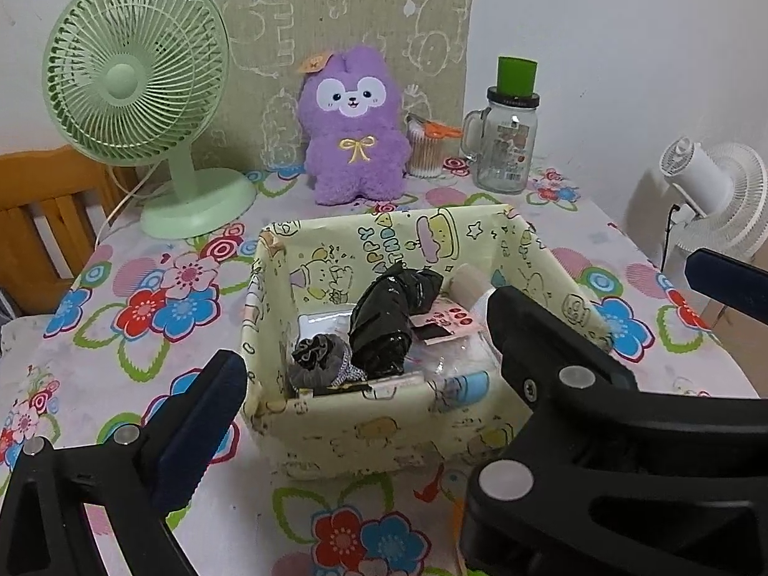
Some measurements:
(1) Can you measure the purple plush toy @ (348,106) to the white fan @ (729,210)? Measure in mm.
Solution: 726 mm
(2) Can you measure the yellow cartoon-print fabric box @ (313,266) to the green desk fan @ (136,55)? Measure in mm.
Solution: 265 mm
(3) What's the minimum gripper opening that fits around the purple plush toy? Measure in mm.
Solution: 122 mm
